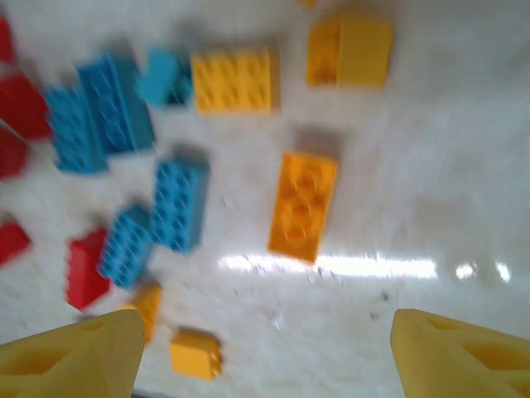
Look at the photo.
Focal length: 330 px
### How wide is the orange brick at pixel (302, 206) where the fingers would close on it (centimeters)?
3.1 centimeters

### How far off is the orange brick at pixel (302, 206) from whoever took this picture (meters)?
0.192 meters

